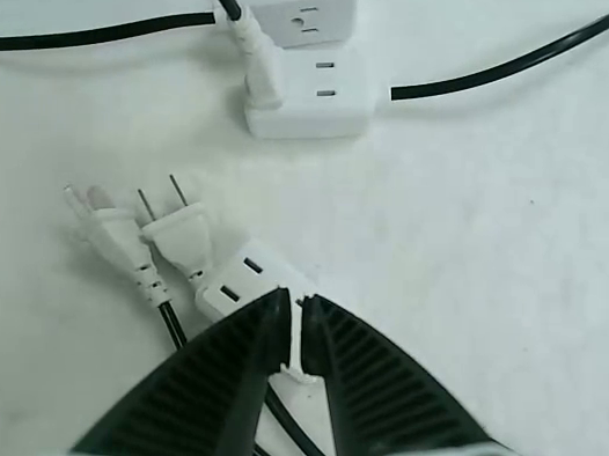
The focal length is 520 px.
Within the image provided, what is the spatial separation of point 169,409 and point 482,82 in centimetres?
16.9

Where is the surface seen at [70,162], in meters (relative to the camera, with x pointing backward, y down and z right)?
(-0.214, -0.026, -0.093)

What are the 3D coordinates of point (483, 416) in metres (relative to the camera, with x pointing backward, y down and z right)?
(-0.178, 0.066, 0.062)

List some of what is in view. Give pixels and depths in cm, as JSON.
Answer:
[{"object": "white table", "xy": [523, 255], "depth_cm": 19.5}, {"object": "small white socket", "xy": [249, 279], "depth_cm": 17.1}]

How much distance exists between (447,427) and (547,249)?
13.2 centimetres

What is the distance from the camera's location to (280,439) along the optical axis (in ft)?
0.586

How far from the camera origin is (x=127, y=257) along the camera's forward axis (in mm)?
185

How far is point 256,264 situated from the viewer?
6.80 inches

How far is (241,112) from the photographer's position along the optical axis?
8.59 inches

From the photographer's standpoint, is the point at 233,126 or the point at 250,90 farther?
the point at 233,126

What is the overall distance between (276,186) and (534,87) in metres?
0.115

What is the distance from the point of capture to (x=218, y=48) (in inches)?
8.98

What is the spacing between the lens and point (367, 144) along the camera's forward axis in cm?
21.1

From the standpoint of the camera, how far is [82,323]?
19.4 centimetres

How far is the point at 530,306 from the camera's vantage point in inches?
7.43

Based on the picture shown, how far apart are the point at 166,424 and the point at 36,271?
137 mm

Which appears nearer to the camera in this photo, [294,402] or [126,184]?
[294,402]
